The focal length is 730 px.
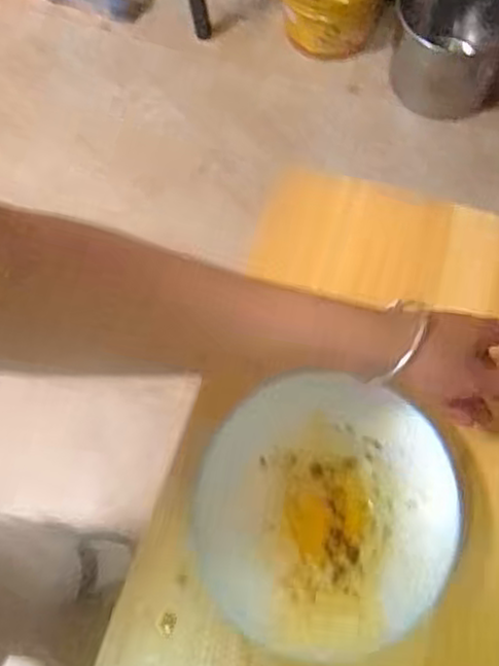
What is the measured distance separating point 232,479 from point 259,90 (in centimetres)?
118.0

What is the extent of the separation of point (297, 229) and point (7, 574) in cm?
72.6

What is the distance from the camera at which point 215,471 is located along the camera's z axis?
545mm

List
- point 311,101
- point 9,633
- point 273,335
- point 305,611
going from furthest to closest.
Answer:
1. point 311,101
2. point 9,633
3. point 305,611
4. point 273,335

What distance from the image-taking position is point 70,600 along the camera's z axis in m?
1.169

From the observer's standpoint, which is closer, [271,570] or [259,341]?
[259,341]

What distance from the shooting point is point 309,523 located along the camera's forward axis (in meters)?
0.563

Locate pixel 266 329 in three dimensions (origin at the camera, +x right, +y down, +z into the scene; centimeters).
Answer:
(1.1, -0.4, 42.7)

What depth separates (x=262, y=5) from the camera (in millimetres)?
1497

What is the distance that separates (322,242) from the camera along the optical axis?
672 mm

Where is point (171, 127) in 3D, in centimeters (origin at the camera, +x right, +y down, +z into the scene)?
(-17.0, -44.6, 154.6)

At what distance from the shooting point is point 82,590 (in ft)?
3.881

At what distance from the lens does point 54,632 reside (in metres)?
1.137

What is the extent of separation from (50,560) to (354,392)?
2.575 ft

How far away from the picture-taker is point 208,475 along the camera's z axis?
1.784 ft

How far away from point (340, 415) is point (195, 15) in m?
1.256

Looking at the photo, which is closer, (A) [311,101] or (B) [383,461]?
(B) [383,461]

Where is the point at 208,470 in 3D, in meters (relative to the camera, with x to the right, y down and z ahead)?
(-0.025, 0.089, 0.544)

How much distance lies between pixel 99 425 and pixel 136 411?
0.070 m

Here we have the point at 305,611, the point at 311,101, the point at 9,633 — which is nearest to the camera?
the point at 305,611

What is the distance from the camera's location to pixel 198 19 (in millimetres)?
1536

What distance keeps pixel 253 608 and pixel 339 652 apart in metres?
0.059
